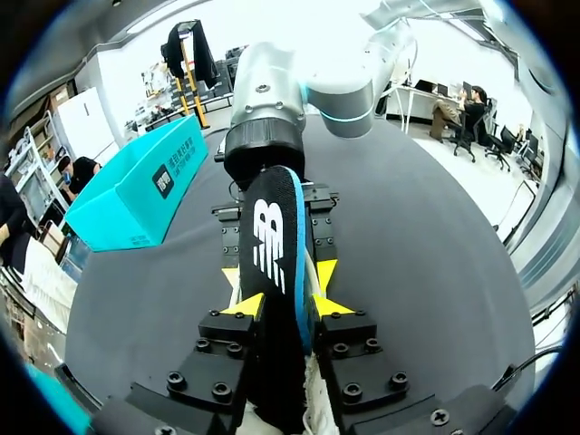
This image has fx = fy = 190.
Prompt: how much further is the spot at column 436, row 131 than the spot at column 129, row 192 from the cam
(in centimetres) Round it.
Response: 189

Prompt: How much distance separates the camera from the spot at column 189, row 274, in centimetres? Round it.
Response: 25

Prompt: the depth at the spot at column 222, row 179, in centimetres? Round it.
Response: 41

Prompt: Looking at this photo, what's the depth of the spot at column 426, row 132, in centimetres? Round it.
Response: 236

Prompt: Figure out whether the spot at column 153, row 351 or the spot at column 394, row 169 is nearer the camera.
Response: spot at column 153, row 351

